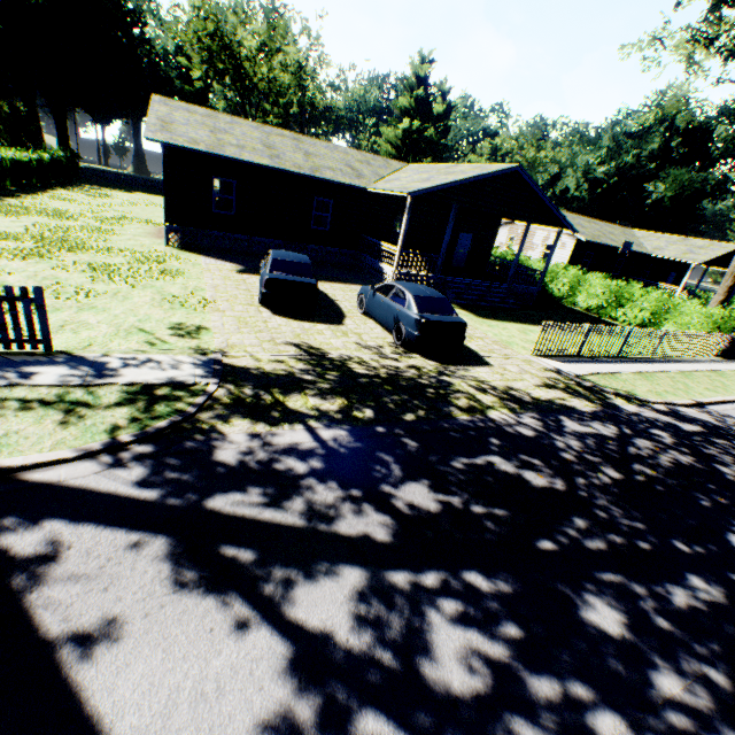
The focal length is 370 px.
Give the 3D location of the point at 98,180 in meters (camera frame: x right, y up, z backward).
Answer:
(-32.79, 22.72, -44.75)

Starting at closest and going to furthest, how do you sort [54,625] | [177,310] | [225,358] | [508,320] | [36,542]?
[54,625], [36,542], [225,358], [177,310], [508,320]

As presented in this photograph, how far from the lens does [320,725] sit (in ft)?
9.45

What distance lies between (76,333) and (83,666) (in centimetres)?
728

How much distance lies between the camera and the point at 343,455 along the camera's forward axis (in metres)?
5.95

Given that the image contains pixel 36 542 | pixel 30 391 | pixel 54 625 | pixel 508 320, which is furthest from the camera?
pixel 508 320

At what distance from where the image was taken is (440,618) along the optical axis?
3.83 metres

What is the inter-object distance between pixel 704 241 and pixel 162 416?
49.7m

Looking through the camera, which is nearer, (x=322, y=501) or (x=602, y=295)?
(x=322, y=501)

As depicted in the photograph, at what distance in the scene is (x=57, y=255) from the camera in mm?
13203

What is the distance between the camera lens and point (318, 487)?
5199 millimetres

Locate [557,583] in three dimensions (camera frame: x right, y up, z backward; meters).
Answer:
(2.32, -2.65, -4.49)

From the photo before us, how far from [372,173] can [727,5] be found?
19015 millimetres

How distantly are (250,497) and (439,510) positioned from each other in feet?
8.54

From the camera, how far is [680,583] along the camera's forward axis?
4867 millimetres

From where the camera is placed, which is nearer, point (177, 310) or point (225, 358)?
point (225, 358)

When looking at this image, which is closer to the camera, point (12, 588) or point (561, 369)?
point (12, 588)

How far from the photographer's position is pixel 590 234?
33.9m

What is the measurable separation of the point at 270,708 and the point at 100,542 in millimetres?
2416

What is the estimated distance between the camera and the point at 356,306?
14.6 meters

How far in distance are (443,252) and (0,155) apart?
3039cm

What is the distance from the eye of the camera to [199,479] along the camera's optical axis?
4918mm

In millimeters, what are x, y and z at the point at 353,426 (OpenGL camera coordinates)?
(-264, -1086, -6750)
